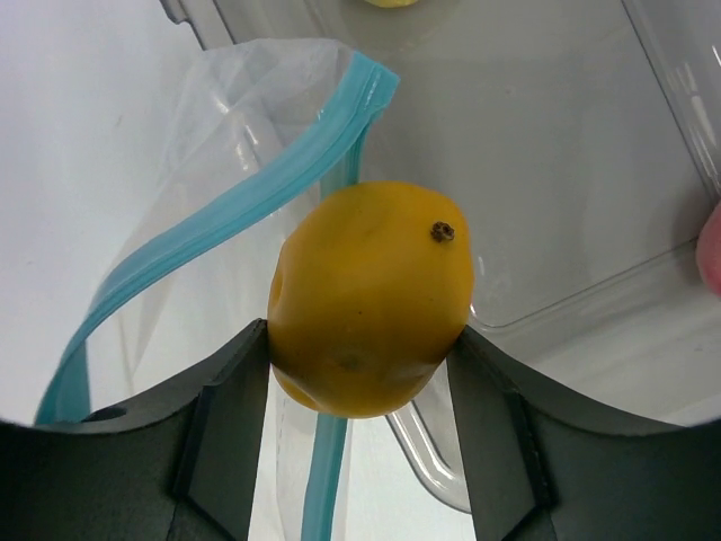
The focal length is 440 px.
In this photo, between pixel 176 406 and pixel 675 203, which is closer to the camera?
pixel 176 406

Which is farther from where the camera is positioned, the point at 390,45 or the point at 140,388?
the point at 140,388

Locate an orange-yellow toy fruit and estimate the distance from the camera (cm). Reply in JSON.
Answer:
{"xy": [366, 282], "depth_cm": 11.0}

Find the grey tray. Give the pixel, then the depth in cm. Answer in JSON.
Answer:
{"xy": [541, 169], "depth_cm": 29.6}

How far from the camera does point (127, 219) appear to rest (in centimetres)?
32.7

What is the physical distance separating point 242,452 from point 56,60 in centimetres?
35.1

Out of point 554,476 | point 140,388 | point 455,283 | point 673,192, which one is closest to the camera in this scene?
point 554,476

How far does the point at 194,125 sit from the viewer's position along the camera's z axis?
314 mm

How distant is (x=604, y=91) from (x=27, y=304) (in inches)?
17.64

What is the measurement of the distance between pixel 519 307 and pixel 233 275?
0.674 ft

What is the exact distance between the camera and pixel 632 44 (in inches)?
11.11

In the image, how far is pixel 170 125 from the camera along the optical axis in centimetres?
31.6

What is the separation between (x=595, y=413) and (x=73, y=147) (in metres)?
0.378

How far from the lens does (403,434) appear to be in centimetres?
32.3

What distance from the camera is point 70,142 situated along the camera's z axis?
0.325m

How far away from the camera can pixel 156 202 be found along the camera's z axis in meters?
0.323

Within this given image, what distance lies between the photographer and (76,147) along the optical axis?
1.066 feet

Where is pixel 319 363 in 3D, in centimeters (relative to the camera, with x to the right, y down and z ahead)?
(-1.2, 2.4, 11.8)

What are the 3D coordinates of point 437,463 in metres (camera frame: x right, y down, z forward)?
(0.053, 0.138, 0.323)
